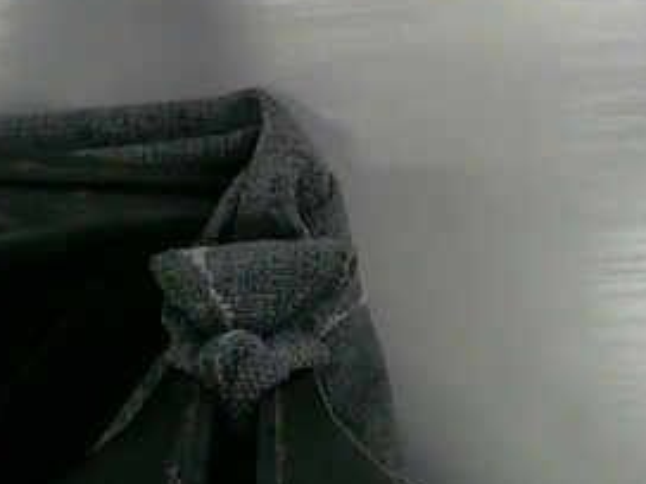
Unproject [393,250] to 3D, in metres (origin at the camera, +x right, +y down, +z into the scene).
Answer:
(0.013, 0.001, 0.174)

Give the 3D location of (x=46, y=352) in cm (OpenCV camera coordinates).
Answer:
(-4.0, 1.6, 13.2)

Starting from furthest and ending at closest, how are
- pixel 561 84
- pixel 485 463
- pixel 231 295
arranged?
1. pixel 485 463
2. pixel 561 84
3. pixel 231 295

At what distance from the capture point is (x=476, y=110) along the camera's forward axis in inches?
6.48

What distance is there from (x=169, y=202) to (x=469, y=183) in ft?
0.178

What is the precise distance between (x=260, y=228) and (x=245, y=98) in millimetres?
32

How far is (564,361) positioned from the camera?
176mm

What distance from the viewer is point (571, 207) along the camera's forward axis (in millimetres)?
167

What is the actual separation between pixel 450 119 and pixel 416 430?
61 mm

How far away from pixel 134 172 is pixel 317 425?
64mm

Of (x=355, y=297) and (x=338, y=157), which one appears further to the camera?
(x=338, y=157)

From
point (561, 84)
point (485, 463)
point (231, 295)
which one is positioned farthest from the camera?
point (485, 463)

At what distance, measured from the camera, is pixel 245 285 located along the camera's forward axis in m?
0.130

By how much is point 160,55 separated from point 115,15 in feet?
0.036

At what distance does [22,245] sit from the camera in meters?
0.115

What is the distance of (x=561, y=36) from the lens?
0.159 metres

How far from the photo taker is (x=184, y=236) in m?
0.147

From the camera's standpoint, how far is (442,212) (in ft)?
0.560

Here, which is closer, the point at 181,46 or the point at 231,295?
the point at 231,295

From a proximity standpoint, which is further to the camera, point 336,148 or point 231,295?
point 336,148

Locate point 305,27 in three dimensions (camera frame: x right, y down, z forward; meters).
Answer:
(-0.003, -0.038, 0.164)

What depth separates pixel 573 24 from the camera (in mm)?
158
